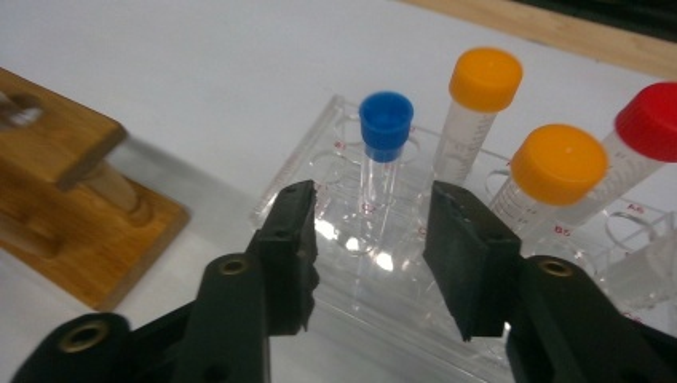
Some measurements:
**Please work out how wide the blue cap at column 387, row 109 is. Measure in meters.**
0.014

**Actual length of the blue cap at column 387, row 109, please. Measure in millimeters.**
22

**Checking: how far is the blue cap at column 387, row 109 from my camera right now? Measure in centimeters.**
10.6

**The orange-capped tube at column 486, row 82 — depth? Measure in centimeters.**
10.7

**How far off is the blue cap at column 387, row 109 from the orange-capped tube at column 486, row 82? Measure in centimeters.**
3.2

